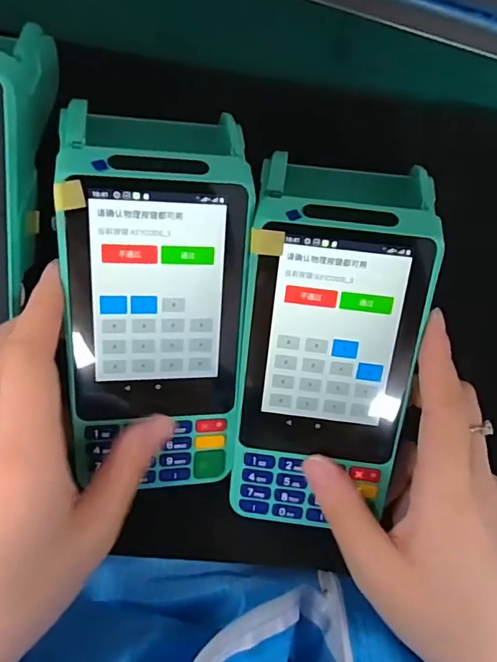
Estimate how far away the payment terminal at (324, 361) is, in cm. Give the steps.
Edge pixels: (357, 171), (321, 527)
Actual size ≈ 16.7 cm
Size in pixels = √((357 − 321)² + (527 − 171)²) = 358 px
Focal length ≈ 490 px
Distance = focal length × actual size / size in pixels = 490 × 16.7 / 358 = 22.9 cm
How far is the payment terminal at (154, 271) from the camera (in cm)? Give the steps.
Edge pixels: (154, 120), (154, 489)
Actual size ≈ 17.2 cm
Size in pixels = 489 − 120 = 369 px
Distance = focal length × actual size / size in pixels = 490 × 17.2 / 369 = 22.8 cm
